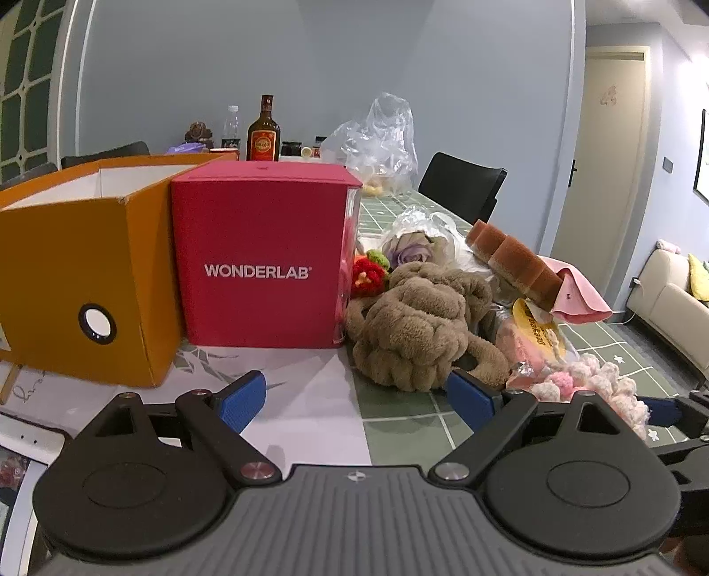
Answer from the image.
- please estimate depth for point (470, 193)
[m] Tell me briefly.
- It's 0.732 metres away.
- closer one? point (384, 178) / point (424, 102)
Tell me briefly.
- That's point (384, 178).
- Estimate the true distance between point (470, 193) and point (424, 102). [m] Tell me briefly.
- They're about 0.529 metres apart.
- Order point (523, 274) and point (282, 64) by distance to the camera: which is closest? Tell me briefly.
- It's point (523, 274).
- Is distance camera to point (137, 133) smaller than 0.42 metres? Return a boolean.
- False
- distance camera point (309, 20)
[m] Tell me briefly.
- Depth: 0.807 metres.
